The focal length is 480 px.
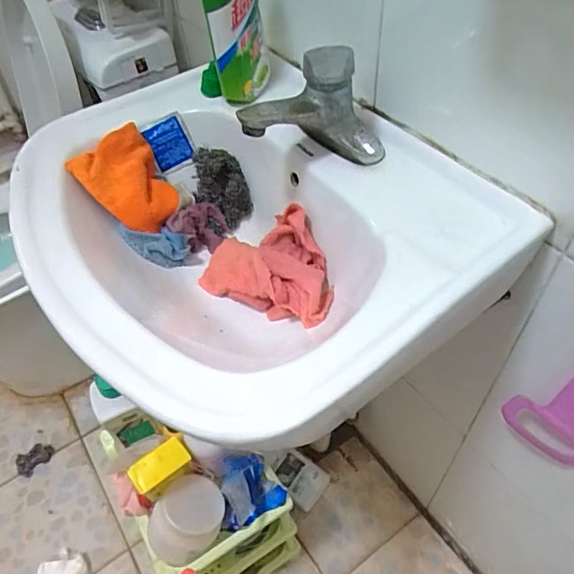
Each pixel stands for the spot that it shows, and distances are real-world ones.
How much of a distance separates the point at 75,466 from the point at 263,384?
3.181 ft

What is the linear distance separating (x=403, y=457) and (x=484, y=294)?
0.570 metres

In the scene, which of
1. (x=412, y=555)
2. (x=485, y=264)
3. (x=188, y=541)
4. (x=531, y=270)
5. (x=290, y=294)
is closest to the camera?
(x=485, y=264)

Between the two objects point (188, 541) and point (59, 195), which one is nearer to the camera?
point (59, 195)

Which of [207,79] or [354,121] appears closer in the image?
[354,121]

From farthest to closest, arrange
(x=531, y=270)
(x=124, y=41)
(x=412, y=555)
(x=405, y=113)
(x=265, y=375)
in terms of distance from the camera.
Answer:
(x=412, y=555) > (x=124, y=41) > (x=405, y=113) > (x=531, y=270) > (x=265, y=375)

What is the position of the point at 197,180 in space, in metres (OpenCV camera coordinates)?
(-0.117, -0.139, 0.626)

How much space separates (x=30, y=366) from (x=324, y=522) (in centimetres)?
78.5

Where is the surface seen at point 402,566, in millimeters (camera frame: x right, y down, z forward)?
(227, 550, 956)

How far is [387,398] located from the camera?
2.833ft

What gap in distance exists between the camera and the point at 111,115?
2.093 feet

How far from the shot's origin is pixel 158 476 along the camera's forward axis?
2.116 feet

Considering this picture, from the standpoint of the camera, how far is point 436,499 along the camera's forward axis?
904 mm

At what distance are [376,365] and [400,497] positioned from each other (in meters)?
0.810

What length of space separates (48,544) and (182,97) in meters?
0.959

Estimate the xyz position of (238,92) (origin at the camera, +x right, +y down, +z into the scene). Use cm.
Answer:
(-6.2, -24.6, 60.6)

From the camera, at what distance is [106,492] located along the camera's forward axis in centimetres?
107.6

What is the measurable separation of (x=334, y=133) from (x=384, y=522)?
0.845 m

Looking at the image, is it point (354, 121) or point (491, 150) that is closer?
point (354, 121)

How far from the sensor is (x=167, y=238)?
57.7cm

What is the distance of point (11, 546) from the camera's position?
1.015 meters

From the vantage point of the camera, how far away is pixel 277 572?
0.958 meters

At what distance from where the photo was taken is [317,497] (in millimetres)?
1021
